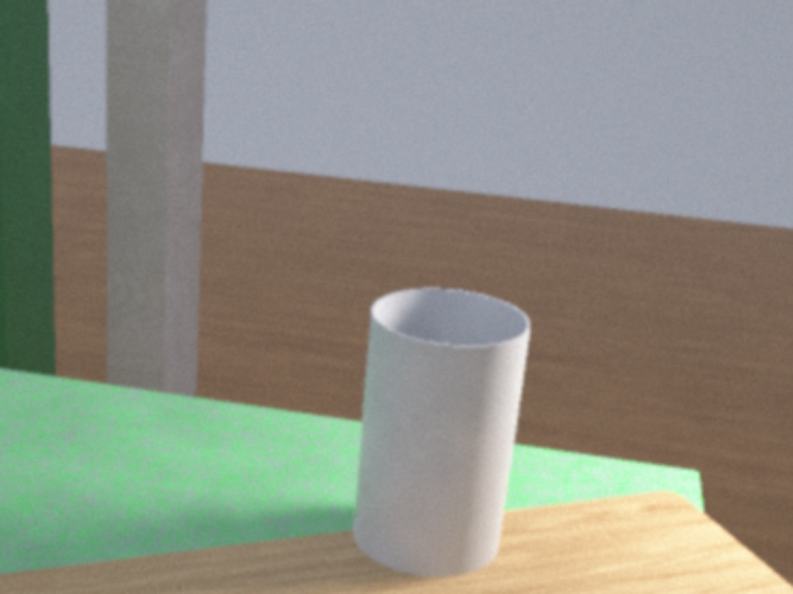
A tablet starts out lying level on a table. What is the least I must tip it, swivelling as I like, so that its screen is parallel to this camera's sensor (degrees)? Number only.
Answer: 70
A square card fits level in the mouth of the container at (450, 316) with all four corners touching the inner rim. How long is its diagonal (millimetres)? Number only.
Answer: 106
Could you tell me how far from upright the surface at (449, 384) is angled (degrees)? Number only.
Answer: 0
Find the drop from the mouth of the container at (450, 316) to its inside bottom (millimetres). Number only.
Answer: 169
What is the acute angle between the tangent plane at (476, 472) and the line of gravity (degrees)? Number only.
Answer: 0
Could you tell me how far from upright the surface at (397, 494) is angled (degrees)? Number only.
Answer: 0
